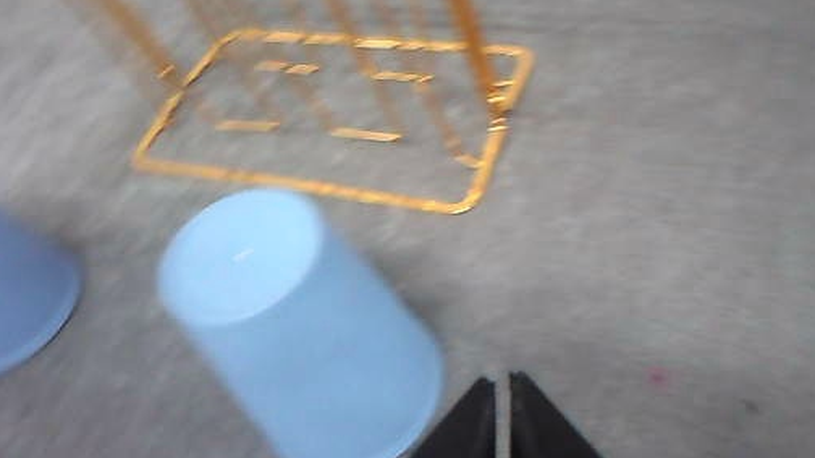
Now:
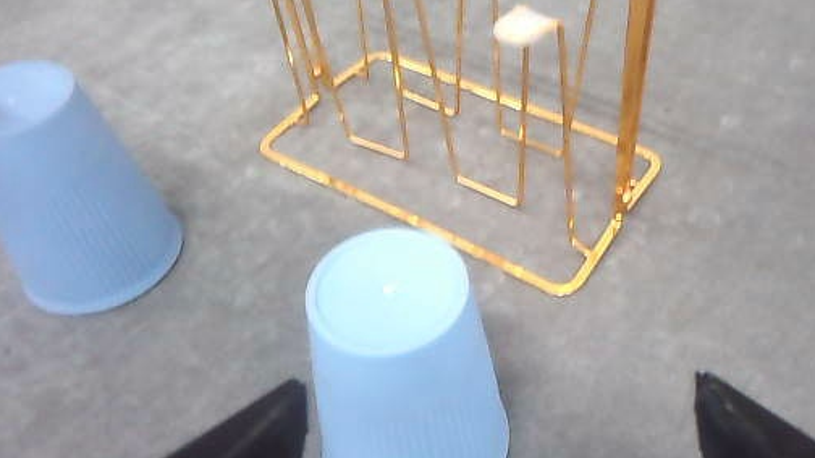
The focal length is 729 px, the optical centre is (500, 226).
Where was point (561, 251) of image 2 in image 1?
[453, 171]
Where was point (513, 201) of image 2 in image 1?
[392, 137]
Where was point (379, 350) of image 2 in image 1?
[248, 313]
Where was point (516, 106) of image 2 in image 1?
[378, 43]
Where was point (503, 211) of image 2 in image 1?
[387, 149]
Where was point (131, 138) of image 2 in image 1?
[6, 193]
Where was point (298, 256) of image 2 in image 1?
hidden
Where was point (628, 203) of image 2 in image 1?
[501, 104]
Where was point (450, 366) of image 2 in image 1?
[332, 307]
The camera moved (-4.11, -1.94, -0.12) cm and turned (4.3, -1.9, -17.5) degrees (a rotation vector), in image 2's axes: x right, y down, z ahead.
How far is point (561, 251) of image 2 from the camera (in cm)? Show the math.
In image 1: (453, 171)
Lens distortion: small
With the camera's turn undone = (453, 171) rotated by (-4.3, 1.9, 17.5) degrees = (487, 217)
Disparity in x = 487 - 561 = -74 px
Pixels from centre = 487 - 500 = -13 px
Depth = (focal length · move right - pixels from centre · move ahead) / disparity = (729 · (-4.11) - (-13) · (-0.12)) / (-74) = (-2996.19 - 1.56) / (-74) = -2997.75 / (-74) = 40.5 cm
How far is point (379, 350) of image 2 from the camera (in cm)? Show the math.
In image 1: (248, 313)
Lens distortion: small
With the camera's turn undone = (248, 313) rotated by (-4.3, 1.9, 17.5) degrees = (250, 291)
Disparity in x = 250 - 379 = -129 px
Pixels from centre = 250 - 500 = -250 px
Depth = (focal length · move right - pixels from centre · move ahead) / disparity = (729 · (-4.11) - (-250) · (-0.12)) / (-129) = (-2996.19 - 30) / (-129) = -3026.19 / (-129) = 23.5 cm
